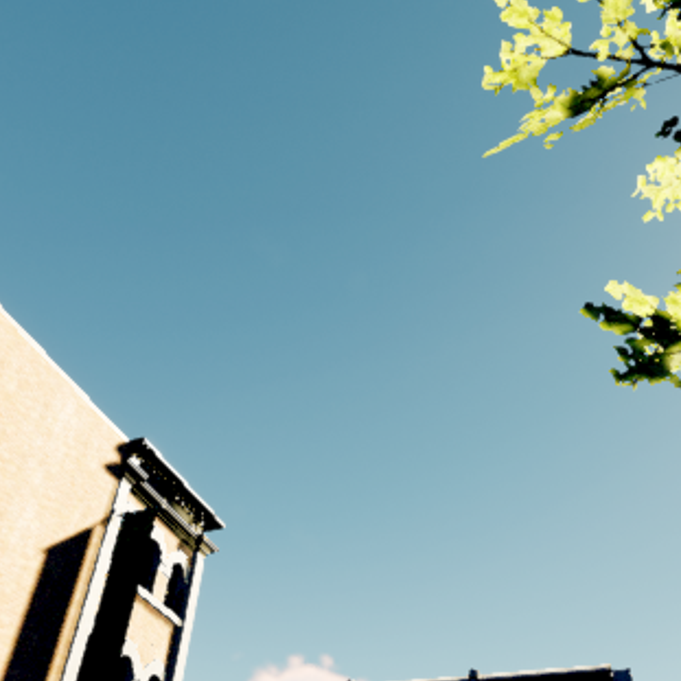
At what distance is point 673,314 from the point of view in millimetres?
5536

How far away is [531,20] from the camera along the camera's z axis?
6.05 m

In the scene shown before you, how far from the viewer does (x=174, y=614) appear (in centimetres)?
1398

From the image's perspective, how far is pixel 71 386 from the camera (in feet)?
42.5

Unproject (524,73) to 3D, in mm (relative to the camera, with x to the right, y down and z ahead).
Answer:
(1435, -2087, 6013)

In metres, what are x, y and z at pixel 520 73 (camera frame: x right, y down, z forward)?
(1.40, -2.09, 6.02)

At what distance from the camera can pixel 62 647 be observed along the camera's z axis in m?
10.8

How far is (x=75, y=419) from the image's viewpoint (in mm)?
12798

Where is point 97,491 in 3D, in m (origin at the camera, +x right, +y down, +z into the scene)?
(-4.67, 2.93, 12.79)

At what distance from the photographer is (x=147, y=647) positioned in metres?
13.0

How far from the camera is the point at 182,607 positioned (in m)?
14.4

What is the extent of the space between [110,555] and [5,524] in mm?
2531

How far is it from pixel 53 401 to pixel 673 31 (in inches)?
422

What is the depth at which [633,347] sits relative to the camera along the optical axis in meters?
5.38

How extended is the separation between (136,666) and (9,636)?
332cm
